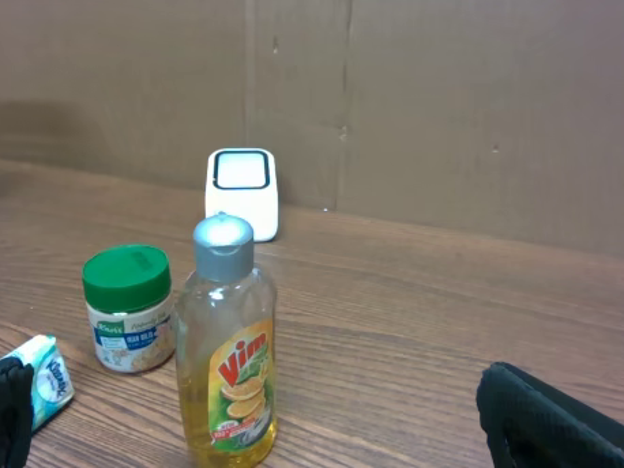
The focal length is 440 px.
* **the yellow bottle @ (228, 346) L-R distance from jaws (centimetres):** 2.2 left
* **TCP to the yellow bottle @ (228, 346) along tool axis (centimetres):** 11.1
* **the green-lidded jar @ (127, 309) offset from fingertips along pointing direction (centimetres):** 19.5
